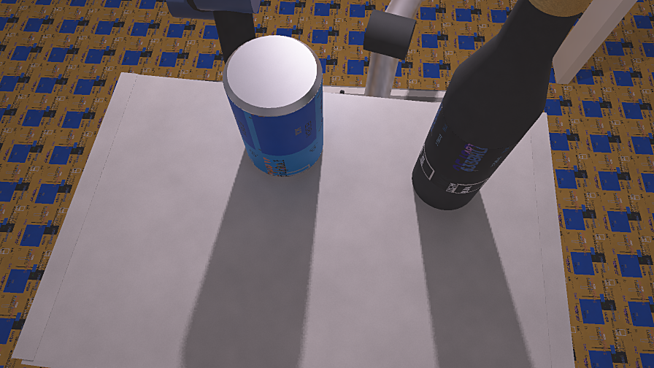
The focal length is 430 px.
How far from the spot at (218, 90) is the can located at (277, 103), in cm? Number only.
16.3
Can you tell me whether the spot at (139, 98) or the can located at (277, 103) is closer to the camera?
can located at (277, 103)
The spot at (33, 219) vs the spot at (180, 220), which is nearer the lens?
spot at (180, 220)
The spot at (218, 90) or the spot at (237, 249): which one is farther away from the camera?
spot at (218, 90)
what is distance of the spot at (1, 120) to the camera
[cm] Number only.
185.6
